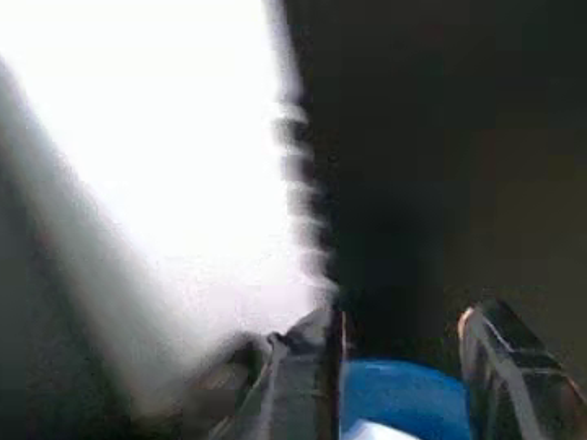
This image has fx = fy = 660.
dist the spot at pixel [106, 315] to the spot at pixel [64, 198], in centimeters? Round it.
18
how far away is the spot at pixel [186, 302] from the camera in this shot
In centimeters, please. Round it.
93
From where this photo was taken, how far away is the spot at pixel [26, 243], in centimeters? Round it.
87
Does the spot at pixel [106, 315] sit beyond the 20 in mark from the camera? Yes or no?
Yes.
